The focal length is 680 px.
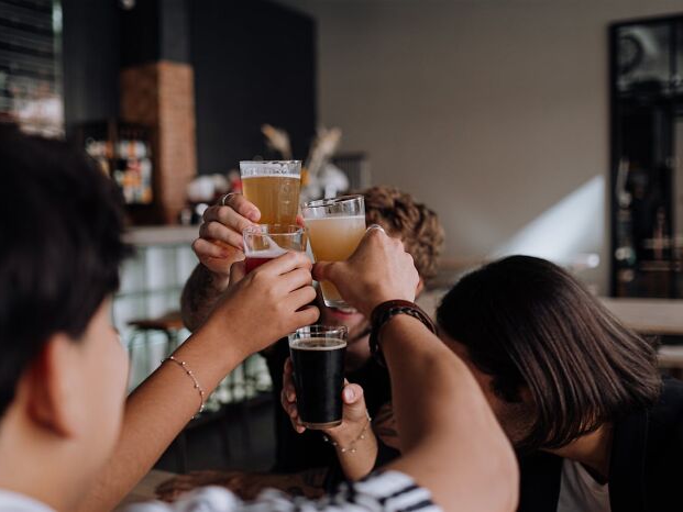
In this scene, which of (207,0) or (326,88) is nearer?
(207,0)

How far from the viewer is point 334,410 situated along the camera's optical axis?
1048mm

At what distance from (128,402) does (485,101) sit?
25.5ft

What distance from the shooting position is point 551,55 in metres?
7.76

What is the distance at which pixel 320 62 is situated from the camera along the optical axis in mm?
9215

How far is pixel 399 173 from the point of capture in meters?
8.80

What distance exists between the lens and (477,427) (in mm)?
746

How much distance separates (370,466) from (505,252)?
7.06m

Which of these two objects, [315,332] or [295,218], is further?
[295,218]

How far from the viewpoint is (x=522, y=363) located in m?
1.18

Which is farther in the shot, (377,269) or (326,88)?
(326,88)

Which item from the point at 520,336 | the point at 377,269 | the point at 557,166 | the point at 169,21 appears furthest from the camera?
the point at 557,166

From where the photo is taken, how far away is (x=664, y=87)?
7359 millimetres

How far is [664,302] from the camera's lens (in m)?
3.85

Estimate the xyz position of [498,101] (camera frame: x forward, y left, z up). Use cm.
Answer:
(810, -187, 184)

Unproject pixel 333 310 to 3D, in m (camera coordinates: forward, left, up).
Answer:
(1.72, 0.02, -0.14)

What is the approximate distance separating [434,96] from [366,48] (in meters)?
1.18

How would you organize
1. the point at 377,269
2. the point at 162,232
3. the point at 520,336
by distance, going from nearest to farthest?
the point at 377,269 < the point at 520,336 < the point at 162,232

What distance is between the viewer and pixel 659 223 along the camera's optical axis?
761cm

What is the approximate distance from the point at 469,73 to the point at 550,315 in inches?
297

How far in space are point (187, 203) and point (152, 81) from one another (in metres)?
1.31

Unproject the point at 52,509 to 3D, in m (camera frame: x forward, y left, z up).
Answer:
(0.65, 0.28, -0.25)

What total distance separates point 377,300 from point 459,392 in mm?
202
